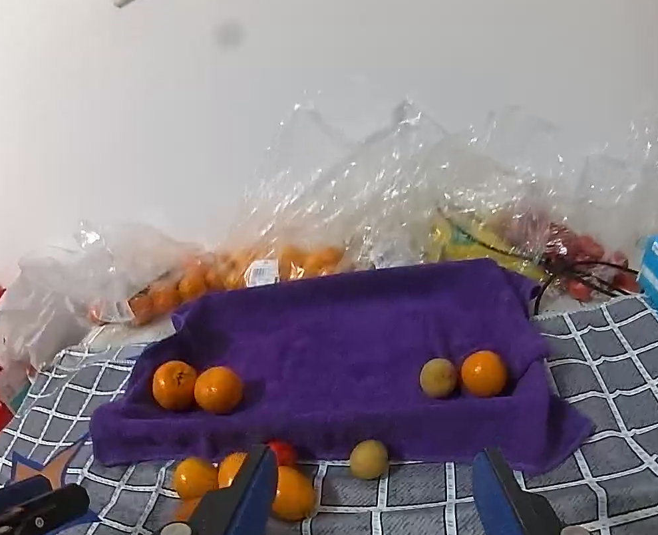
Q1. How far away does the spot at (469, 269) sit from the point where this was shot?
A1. Approximately 396 millimetres.

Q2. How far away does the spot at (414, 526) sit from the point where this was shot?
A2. Approximately 183 millimetres.

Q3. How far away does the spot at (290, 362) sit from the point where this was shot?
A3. Approximately 366 millimetres.

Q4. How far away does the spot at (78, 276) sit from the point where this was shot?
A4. Approximately 421 millimetres.

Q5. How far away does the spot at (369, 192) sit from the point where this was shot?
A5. Approximately 483 millimetres.

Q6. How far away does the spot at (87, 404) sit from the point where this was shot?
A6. Approximately 384 millimetres.

